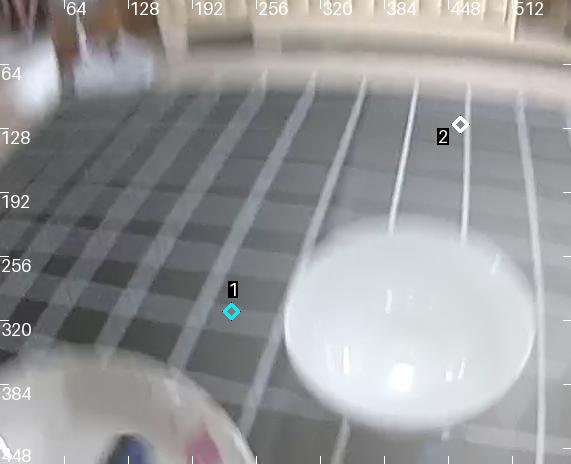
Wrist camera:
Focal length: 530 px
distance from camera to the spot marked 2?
approx. 445 mm

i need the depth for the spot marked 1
approx. 314 mm

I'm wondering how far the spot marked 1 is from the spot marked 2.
approx. 270 mm

